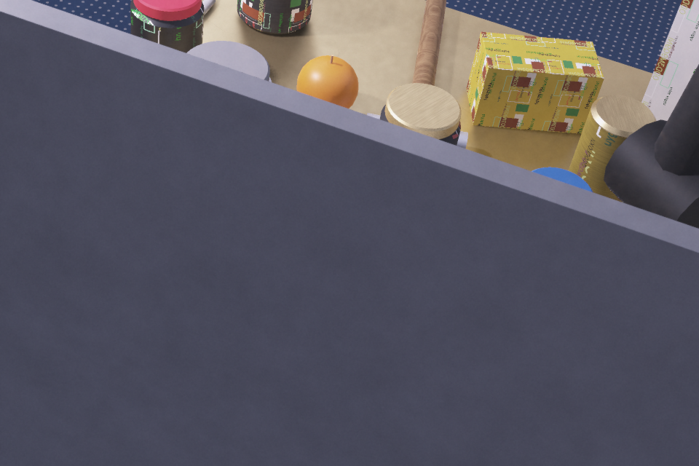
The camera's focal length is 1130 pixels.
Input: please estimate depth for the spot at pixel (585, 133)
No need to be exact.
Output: Depth: 44 inches.
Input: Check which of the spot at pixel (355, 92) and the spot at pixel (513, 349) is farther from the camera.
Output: The spot at pixel (355, 92) sits farther back.
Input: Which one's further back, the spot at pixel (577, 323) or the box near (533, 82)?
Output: The more distant is the box near (533, 82).
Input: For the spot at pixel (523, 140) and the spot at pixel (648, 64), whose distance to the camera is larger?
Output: The more distant is the spot at pixel (648, 64).
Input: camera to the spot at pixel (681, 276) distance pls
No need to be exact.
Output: It's 25 inches away.
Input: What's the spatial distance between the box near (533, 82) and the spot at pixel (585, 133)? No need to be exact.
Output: Around 5 inches, point to point.
